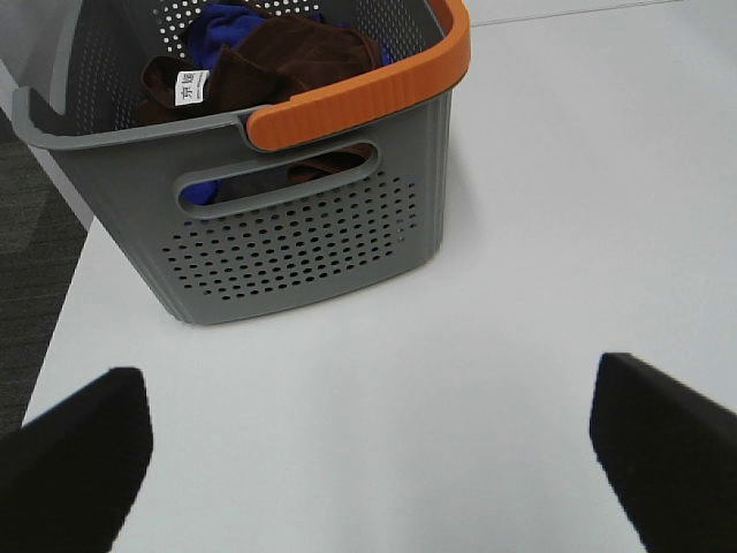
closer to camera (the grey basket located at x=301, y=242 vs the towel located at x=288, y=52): the grey basket
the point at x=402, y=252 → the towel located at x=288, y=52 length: 10.9in
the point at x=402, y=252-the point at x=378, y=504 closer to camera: the point at x=378, y=504
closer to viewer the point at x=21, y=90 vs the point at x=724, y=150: the point at x=21, y=90
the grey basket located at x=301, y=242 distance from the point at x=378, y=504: 6.7in
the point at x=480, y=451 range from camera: 14.1in
